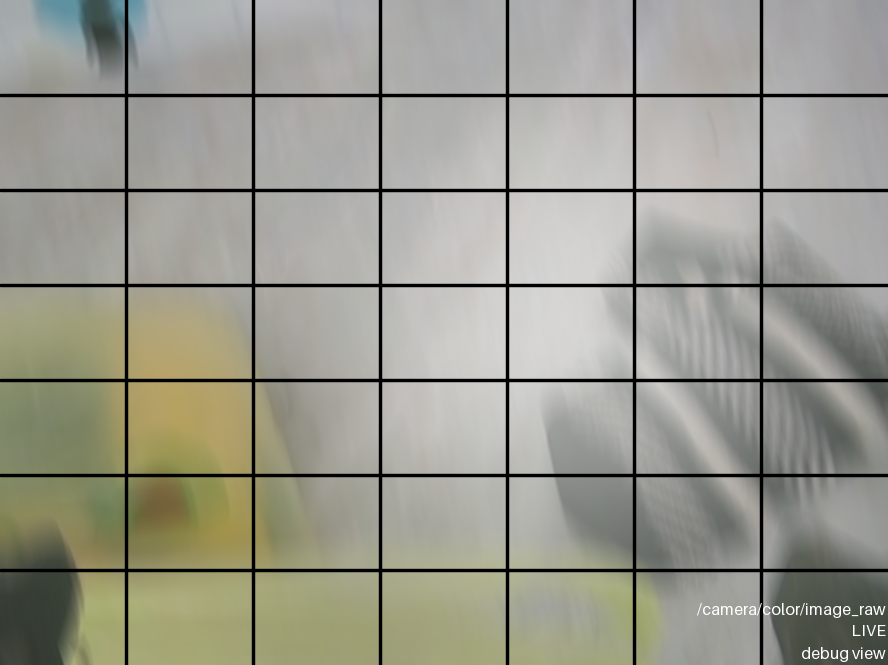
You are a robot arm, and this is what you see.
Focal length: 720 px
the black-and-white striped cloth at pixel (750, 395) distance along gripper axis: 15.2 centimetres
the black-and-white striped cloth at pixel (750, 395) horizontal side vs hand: Right
